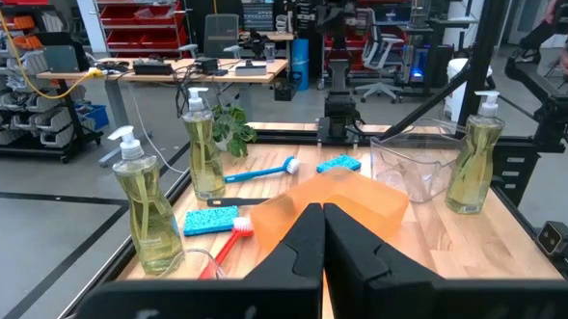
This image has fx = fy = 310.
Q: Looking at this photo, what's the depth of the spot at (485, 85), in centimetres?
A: about 81.4 centimetres
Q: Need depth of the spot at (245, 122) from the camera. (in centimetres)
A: about 93.4 centimetres
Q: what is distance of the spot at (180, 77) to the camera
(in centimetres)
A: about 218.0 centimetres
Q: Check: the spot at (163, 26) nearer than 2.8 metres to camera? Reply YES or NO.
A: NO
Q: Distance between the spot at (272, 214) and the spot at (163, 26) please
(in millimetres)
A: about 4664 millimetres
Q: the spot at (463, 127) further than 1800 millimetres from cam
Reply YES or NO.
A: NO
